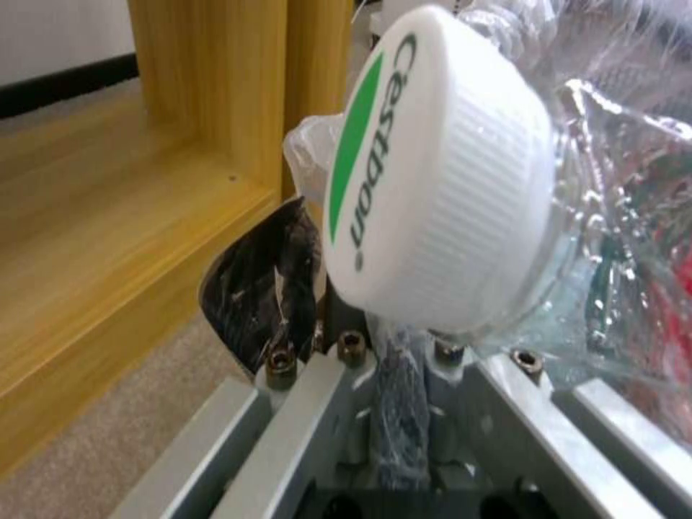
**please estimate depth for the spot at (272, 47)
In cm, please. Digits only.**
53

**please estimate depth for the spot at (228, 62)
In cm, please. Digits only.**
59

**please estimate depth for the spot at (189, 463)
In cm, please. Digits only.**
7

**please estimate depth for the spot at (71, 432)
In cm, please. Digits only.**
43

